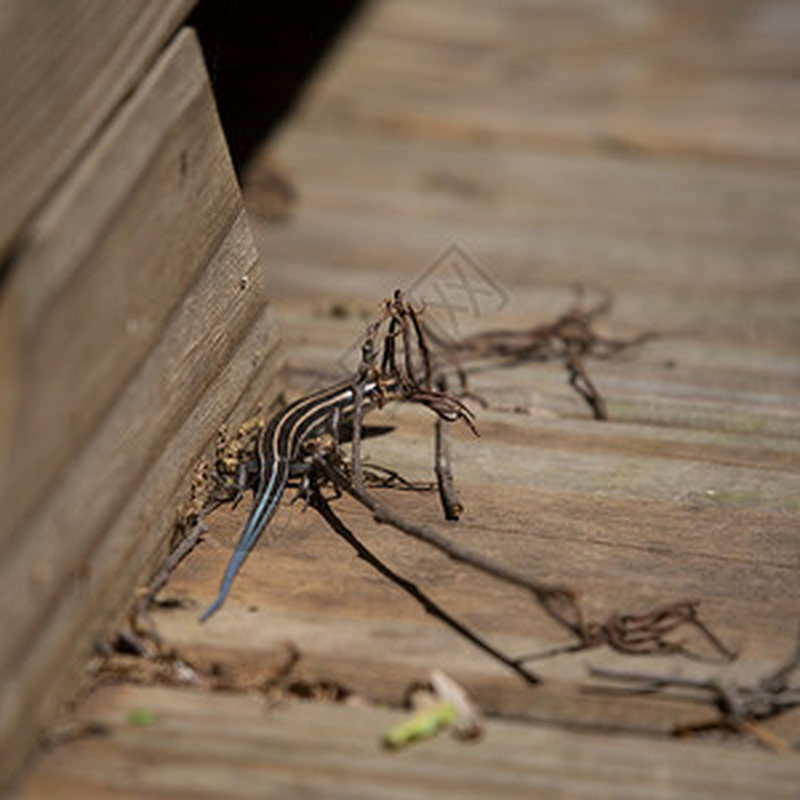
Give me the range from the camera to the small stick at <457, 553>. Give it in centimetres. Don't use digits.

Fifty-two centimetres

How much distance lies between the skink lizard at <284, 460> and the spot at <614, 412>, point to point? Give it in centimetres. Don't use digits.

Thirteen centimetres

In this picture, how far from the camera is the skink lizard? Give it in centimetres. Don't use digits.

Fifty-seven centimetres

Work out how much farther the spot at <614, 412> lies from the camera than the spot at <110, 398> does. Give it in centimetres. Don't use digits.

Seventeen centimetres

how far away is the spot at <73, 118> from the camera in this shot
Give it in centimetres. Don't use digits.

Forty-seven centimetres

